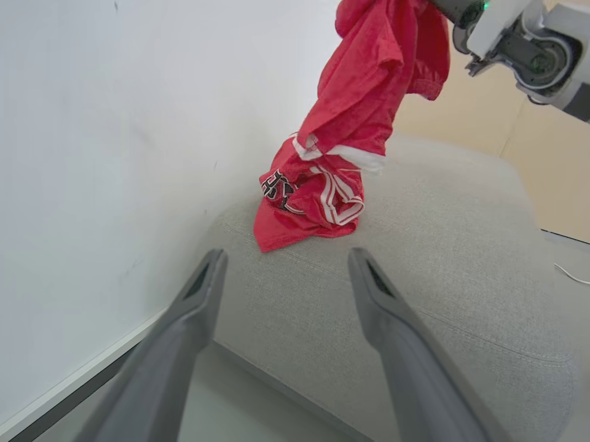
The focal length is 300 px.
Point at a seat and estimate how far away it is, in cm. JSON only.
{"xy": [439, 277], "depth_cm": 37.8}
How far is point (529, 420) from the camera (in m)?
0.311
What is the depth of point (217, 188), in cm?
65.8
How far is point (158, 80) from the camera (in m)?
0.449
